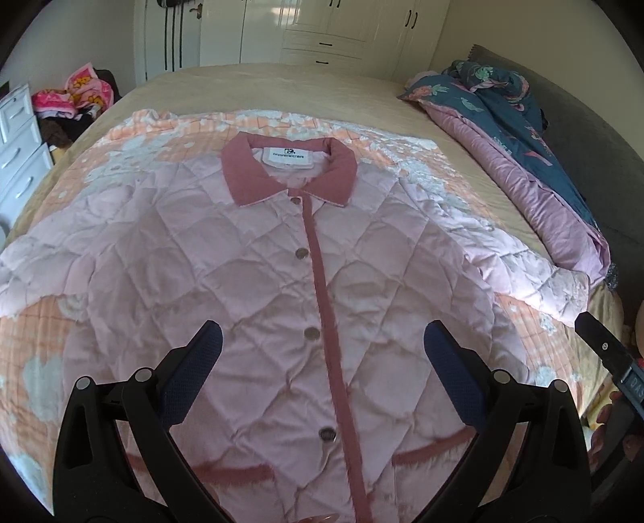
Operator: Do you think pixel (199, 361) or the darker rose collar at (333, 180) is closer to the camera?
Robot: Pixel (199, 361) is nearer.
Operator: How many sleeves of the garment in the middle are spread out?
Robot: Two
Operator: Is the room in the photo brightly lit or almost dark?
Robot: Brightly lit
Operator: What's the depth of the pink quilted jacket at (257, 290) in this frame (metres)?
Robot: Approximately 0.249 metres.
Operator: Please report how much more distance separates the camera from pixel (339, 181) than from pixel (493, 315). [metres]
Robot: Around 0.105 metres, I think.
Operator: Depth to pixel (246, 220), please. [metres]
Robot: Close to 0.305 metres.
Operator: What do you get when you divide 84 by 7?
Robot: 12
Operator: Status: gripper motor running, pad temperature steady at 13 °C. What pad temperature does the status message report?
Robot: 13 °C
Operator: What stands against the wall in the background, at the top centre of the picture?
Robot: It is a set of white cabinets with doors and drawers.
